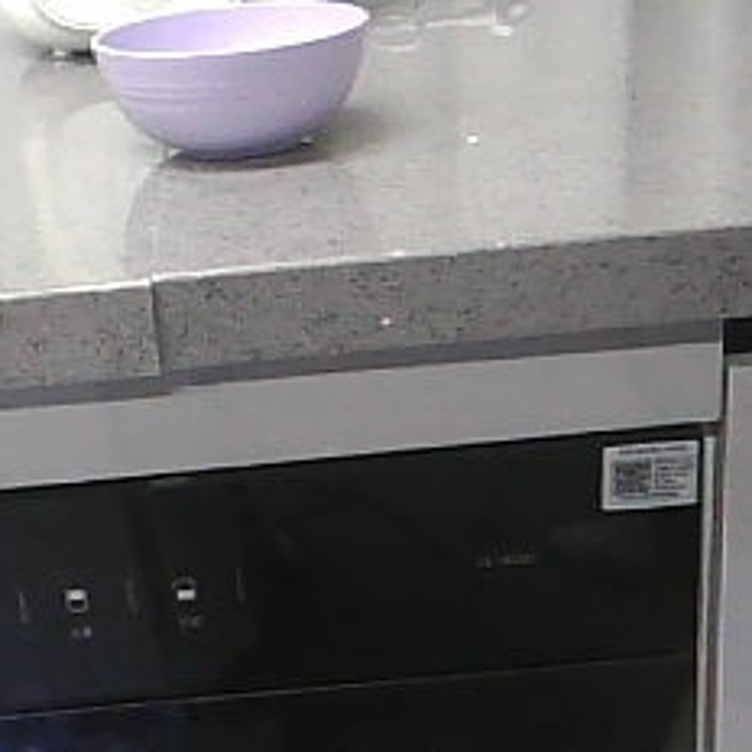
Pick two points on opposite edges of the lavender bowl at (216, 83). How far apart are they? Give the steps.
Physical span: about 11.7 cm
Edges: (114, 96), (362, 65)
Span in the image = sqrt((362 - 114)^2 + (96 - 65)^2) = 250 px
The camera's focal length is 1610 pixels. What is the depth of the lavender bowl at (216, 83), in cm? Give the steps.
Depth = focal length * physical span / span in the image = 1610 * 11.7 / 250 = 75.3 cm
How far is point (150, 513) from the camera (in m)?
0.679
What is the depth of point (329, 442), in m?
0.665
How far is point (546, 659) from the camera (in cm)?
71.0
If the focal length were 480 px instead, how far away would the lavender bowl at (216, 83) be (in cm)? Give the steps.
Depth = focal length * physical span / span in the image = 480 * 11.7 / 250 = 22.5 cm
